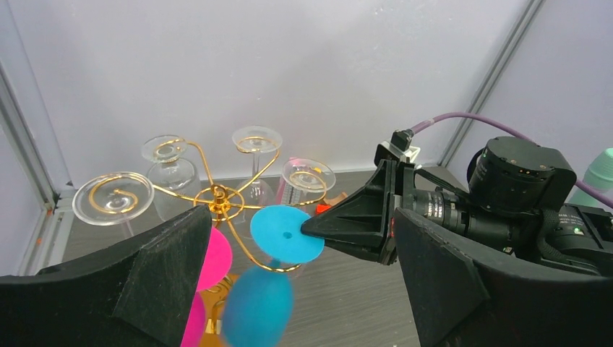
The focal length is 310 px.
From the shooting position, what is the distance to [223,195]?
0.348m

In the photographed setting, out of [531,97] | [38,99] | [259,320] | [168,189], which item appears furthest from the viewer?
[531,97]

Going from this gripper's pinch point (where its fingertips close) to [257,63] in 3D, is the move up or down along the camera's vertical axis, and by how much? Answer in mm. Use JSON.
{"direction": "up", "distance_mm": 270}

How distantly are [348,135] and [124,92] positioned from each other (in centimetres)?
58.4

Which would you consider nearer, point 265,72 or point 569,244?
point 569,244

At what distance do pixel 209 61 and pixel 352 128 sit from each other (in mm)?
437

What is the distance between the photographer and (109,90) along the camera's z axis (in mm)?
643

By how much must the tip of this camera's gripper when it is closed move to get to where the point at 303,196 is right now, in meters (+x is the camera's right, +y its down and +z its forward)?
(0.000, 0.008, 0.211)

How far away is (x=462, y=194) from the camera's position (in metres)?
0.313

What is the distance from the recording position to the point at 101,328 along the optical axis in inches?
2.77

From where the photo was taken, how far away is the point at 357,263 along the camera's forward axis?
0.720 meters

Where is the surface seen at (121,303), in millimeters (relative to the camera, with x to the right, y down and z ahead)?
(-47, 33, 78)

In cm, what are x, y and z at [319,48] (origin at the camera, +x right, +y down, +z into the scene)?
(3.1, -29.4, 73.1)

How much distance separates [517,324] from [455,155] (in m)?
1.161

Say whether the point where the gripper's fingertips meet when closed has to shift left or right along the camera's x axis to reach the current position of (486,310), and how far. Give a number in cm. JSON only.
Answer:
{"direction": "right", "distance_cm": 4.6}

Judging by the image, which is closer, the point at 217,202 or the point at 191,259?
the point at 191,259

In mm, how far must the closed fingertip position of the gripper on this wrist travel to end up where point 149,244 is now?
71

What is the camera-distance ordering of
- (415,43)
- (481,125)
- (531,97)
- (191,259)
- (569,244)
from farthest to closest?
(481,125)
(531,97)
(415,43)
(569,244)
(191,259)

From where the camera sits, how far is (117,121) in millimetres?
688

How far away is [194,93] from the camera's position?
70.3 cm

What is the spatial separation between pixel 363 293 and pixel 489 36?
2.533ft

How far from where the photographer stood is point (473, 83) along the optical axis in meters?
0.955

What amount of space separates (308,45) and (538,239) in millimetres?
601

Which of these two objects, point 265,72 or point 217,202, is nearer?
point 217,202

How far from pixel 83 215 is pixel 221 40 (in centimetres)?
49.2

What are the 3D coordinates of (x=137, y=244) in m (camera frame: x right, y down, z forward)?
(-0.052, 0.022, 0.095)

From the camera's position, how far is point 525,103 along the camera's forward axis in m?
0.868
